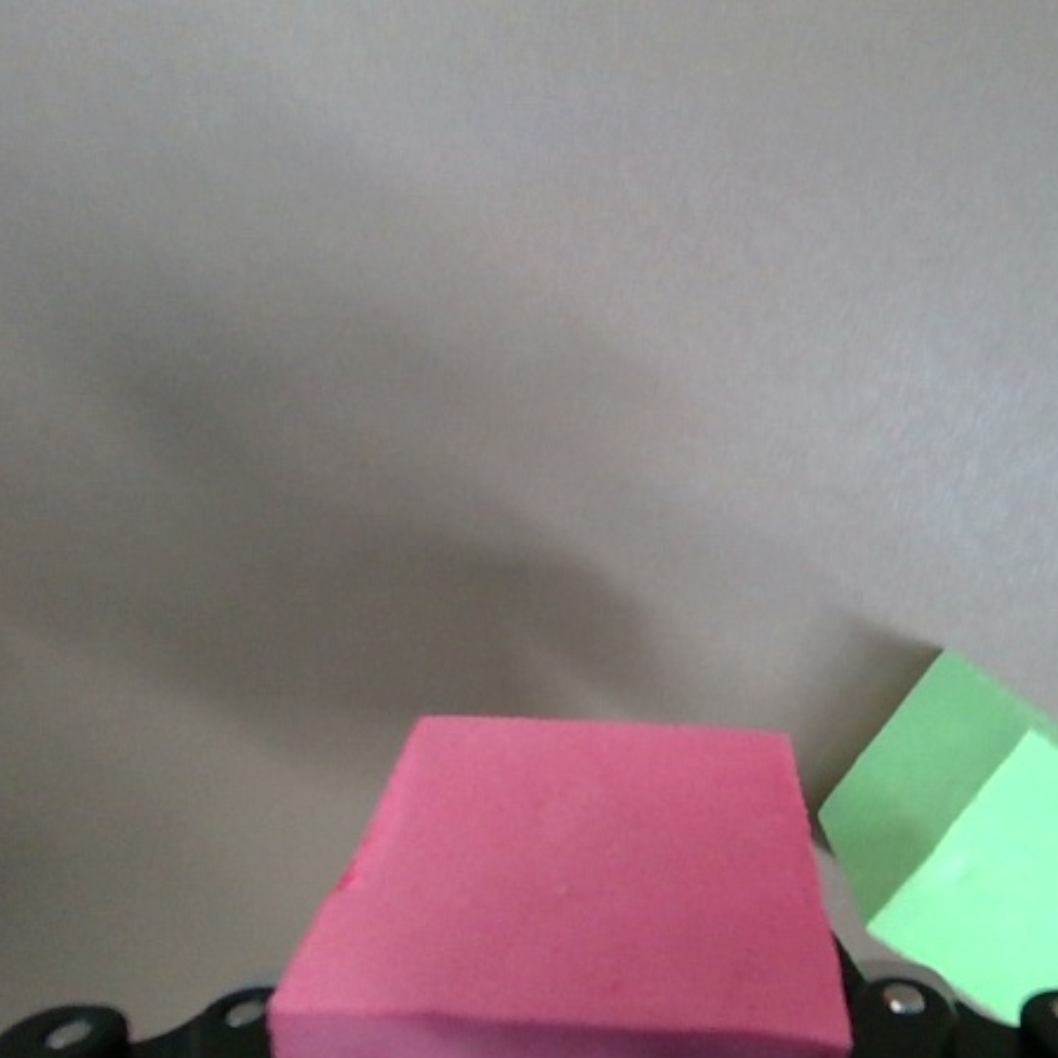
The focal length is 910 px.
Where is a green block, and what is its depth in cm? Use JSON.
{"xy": [1009, 859], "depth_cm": 19.5}
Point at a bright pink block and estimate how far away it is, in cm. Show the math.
Pixel: (570, 934)
Edge pixels: (316, 922), (826, 922)
Apparent span = 826 - 316 = 510 px
Real span ≈ 5.9 cm
Depth = focal length · real span / apparent span = 910 · 5.9 / 510 = 10.5 cm
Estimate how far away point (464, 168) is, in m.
0.222
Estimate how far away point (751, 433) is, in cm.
23.5
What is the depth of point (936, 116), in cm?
21.8
